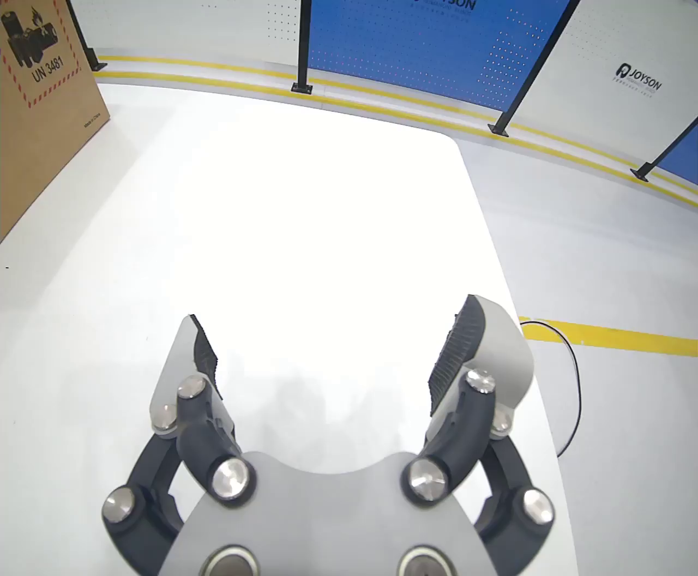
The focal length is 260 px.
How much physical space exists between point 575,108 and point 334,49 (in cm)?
183.4

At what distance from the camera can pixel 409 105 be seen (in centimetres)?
175.5

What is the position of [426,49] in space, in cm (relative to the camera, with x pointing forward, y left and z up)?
(160.1, -58.0, 159.1)

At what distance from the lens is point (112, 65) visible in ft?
4.86

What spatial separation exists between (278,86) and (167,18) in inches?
34.36

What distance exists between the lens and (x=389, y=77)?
1.78 metres

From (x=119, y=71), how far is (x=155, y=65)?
0.680 feet

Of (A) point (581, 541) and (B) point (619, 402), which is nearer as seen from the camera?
(A) point (581, 541)

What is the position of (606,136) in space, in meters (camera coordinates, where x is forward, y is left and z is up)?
(1.907, -2.197, 1.274)

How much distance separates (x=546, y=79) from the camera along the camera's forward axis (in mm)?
1641

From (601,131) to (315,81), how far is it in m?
2.29

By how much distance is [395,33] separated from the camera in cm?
154.8

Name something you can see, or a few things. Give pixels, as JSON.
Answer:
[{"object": "table we find blue panels", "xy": [320, 240]}]

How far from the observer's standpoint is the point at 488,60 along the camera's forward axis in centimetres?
160.8

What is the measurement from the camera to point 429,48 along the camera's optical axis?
1.60 meters

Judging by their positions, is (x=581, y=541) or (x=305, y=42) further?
(x=305, y=42)

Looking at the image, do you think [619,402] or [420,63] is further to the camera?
[420,63]

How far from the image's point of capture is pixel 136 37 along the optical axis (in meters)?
1.61
